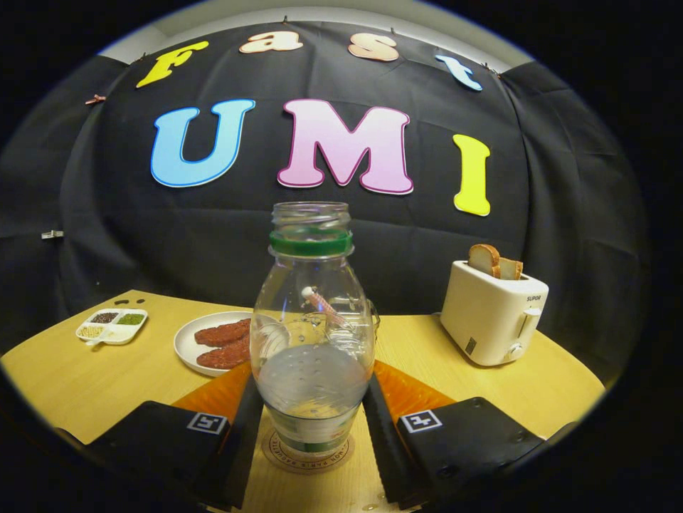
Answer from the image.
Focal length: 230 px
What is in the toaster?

Slices of bread

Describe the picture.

A gripper's two jaws are around a clear plastic bottle on a wooden table, with a toaster, a plate of reddish-brown food and a small divided dish nearby, in front of a black cloth with colorful letters.

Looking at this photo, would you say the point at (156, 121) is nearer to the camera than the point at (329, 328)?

No

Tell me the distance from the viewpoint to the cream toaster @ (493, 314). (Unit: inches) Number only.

11.0

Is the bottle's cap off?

Yes, the bottle has no cap on it.

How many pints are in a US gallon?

8 pints

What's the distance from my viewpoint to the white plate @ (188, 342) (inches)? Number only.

12.2

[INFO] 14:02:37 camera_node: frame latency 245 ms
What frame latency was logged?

245 ms

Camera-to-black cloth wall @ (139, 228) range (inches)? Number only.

18.3

